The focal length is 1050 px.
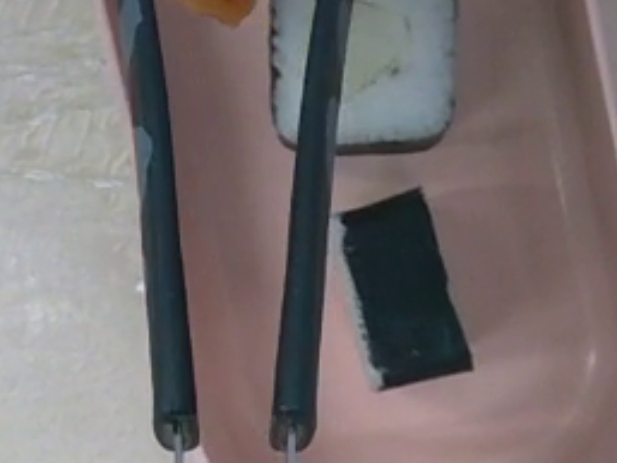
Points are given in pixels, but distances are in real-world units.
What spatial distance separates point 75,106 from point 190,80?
32mm

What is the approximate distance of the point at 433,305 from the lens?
0.216 metres

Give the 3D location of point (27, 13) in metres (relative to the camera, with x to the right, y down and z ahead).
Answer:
(-0.072, -0.055, 0.272)

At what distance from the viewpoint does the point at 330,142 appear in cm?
15.0

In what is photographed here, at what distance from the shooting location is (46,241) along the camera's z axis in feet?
0.888

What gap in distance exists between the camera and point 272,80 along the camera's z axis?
24.4 cm

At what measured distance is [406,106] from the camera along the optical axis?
0.235 meters

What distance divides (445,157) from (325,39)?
10.6 centimetres

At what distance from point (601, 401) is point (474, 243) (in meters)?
0.048

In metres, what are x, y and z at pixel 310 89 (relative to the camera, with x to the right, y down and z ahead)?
(0.000, -0.020, 0.154)

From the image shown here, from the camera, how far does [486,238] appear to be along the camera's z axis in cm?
25.7

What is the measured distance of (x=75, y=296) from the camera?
27.0 cm

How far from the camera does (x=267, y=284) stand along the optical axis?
262mm

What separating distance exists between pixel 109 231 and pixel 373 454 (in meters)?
0.088

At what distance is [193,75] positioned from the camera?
0.261 metres

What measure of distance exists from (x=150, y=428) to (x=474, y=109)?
0.114 metres

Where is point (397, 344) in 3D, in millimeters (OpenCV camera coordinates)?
(18, 24, 216)
